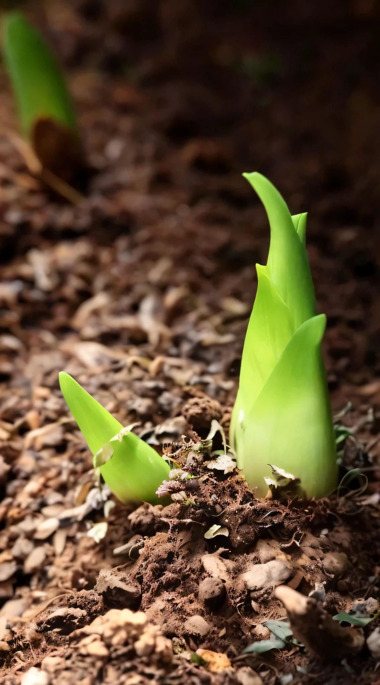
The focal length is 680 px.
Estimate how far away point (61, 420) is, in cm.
23.8
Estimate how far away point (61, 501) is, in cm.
21.7
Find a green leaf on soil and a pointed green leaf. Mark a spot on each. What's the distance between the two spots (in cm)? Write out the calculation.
Green leaf on soil: pixel (275, 638), depth ~ 16.2 cm
Pointed green leaf: pixel (294, 418), depth ~ 17.1 cm
Offset in the image plane ~ 5.2 cm
Depth offset = 17.1 - 16.2 = 0.9 cm
Total distance = sqrt(offset in the image plane**2 + depth offset**2) = sqrt(5.2**2 + 0.9**2) = 5.3 cm
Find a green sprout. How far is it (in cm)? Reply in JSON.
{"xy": [285, 367], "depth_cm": 16.7}
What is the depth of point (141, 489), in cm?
18.5
